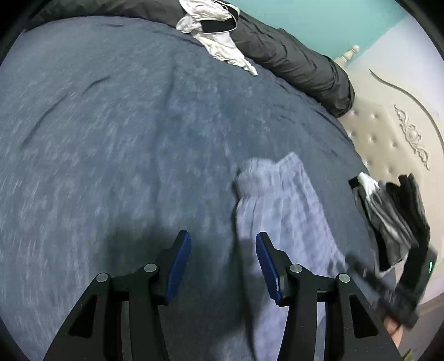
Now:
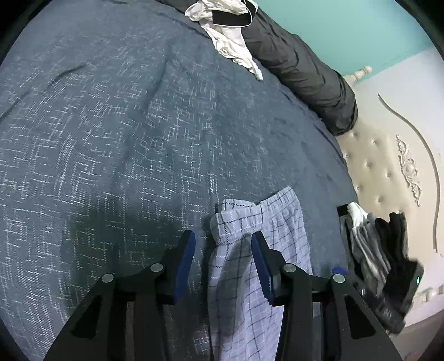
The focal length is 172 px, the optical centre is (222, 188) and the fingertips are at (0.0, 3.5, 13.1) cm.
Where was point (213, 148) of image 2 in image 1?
[223, 126]
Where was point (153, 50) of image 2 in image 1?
[160, 62]
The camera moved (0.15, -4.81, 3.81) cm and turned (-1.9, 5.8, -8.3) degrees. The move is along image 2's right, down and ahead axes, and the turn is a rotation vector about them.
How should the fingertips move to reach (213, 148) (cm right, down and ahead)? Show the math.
In image 1: (223, 126)
Lens distortion: too large to triangulate
Estimated depth ≈ 18.7 cm
Right of the camera ≈ -1.0 cm
Down from the camera ≈ -4.5 cm
Offset = (right, down, depth) - fingertips = (-1.0, -4.5, 18.7) - (0.0, 3.5, 13.1) = (-1.0, -8.0, 5.6) cm
Between the fingers? no
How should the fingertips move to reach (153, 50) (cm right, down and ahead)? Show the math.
In image 1: (160, 62)
Lens distortion: too large to triangulate
Estimated depth ≈ 17.8 cm
Right of the camera ≈ -10.3 cm
Down from the camera ≈ -20.6 cm
Offset = (right, down, depth) - fingertips = (-10.3, -20.6, 17.8) - (0.0, 3.5, 13.1) = (-10.3, -24.1, 4.7) cm
Between the fingers? no
